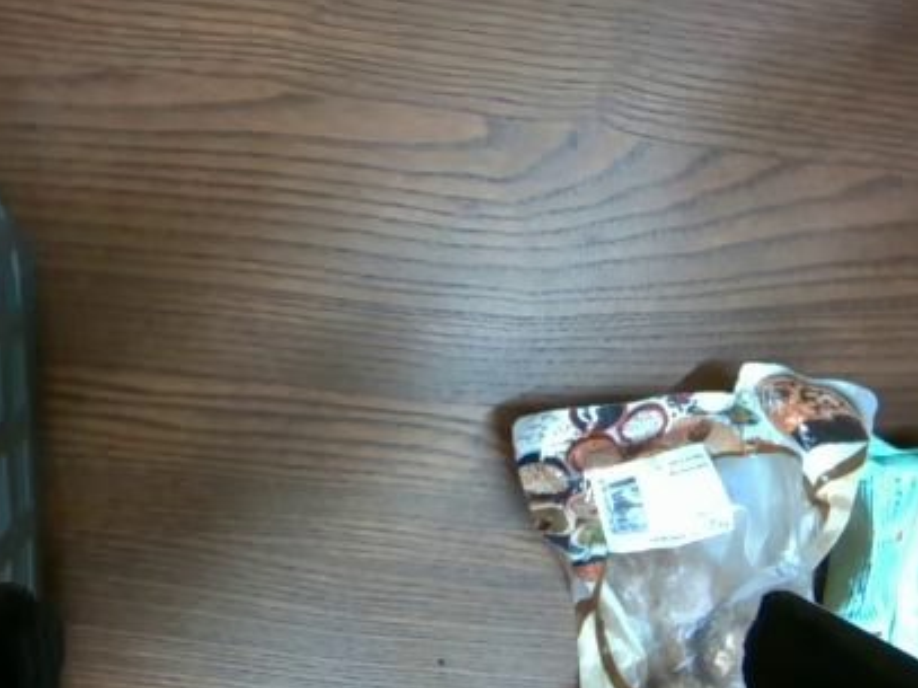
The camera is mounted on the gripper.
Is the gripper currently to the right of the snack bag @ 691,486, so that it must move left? no
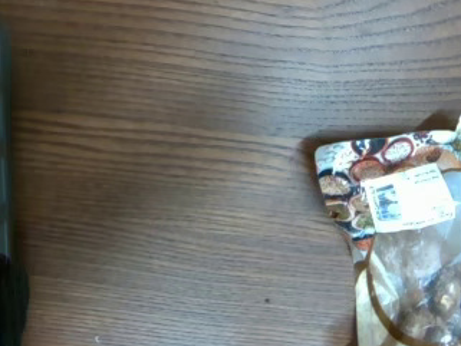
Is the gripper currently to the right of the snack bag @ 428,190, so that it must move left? no
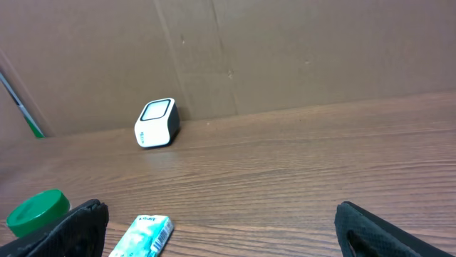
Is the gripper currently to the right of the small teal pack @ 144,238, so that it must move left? yes
